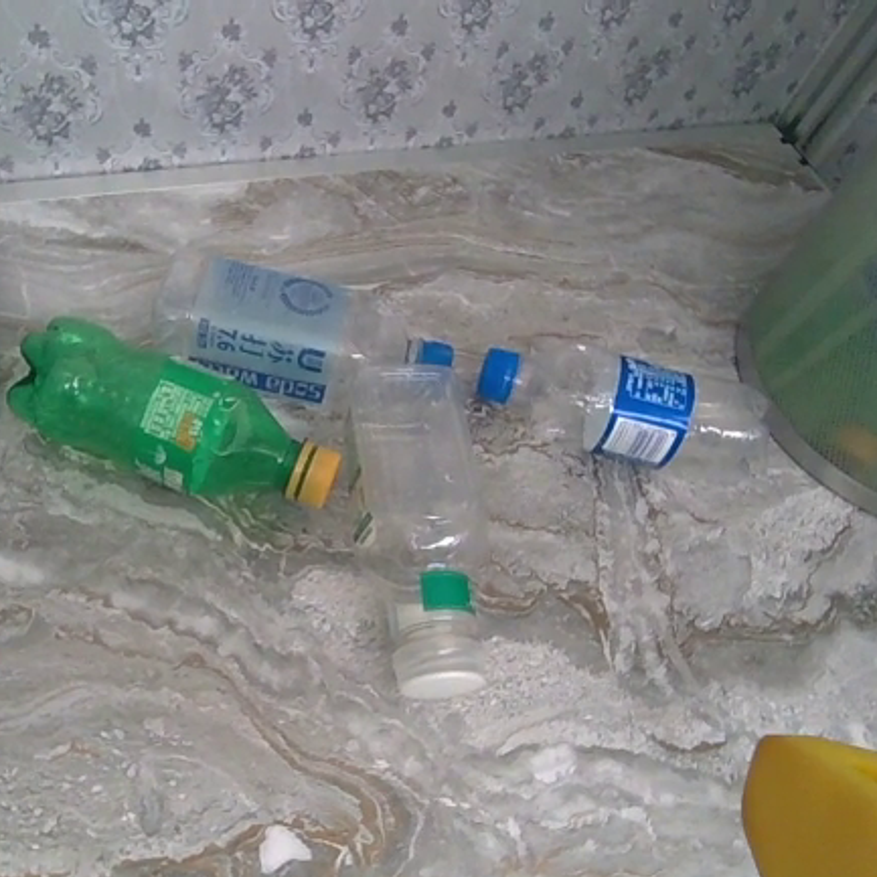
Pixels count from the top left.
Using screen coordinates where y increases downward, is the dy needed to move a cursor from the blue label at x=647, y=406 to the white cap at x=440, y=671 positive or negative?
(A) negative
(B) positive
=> B
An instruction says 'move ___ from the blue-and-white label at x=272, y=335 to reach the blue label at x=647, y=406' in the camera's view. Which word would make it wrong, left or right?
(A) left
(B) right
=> A
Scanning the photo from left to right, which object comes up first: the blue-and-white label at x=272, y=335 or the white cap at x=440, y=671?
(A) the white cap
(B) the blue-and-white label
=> B
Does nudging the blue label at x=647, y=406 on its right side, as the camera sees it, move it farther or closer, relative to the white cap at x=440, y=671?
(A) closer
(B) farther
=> A
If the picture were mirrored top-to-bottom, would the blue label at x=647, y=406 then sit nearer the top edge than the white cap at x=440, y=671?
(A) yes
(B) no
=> B
